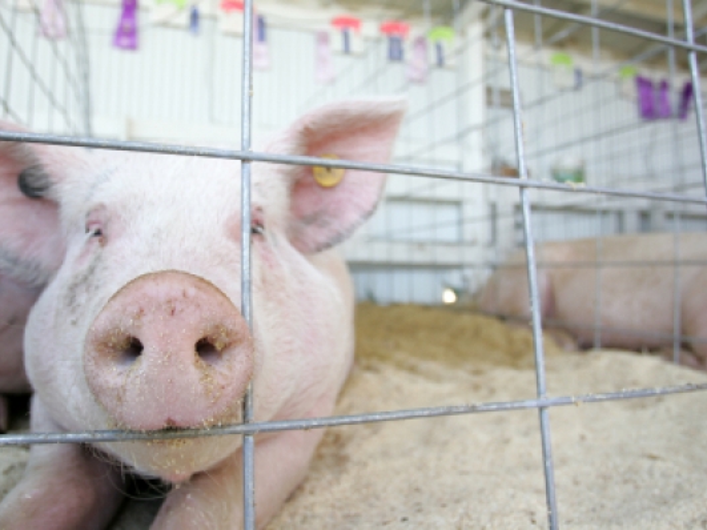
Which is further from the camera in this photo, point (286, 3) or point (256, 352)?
point (286, 3)

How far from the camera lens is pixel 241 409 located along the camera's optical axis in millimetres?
842

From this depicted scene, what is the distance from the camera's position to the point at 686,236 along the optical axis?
11.4 feet

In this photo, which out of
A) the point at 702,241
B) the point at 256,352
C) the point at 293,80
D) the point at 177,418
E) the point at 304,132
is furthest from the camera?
the point at 293,80

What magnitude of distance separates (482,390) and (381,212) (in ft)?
11.3

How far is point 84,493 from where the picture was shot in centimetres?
98

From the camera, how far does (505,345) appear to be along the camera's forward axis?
3158 millimetres

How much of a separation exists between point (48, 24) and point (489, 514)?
446 centimetres

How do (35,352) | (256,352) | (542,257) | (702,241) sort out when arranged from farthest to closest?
(542,257), (702,241), (35,352), (256,352)

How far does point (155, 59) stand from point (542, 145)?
15.8 feet

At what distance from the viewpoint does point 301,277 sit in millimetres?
1275

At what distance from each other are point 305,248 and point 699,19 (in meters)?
7.05

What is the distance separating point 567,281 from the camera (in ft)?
12.4

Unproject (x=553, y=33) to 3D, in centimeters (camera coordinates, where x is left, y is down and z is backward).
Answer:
(-276, -320, -681)

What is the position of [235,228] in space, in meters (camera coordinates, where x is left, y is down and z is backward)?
(0.25, -0.08, -1.03)

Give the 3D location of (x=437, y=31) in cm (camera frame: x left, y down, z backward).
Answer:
(-65, -181, -379)

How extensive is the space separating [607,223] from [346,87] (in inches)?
148

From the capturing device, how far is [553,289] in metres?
3.88

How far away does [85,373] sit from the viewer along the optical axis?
653mm

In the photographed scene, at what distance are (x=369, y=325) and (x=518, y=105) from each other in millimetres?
2680

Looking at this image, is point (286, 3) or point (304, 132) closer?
point (304, 132)

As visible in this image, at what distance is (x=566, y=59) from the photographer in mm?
4764

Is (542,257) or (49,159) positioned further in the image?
(542,257)
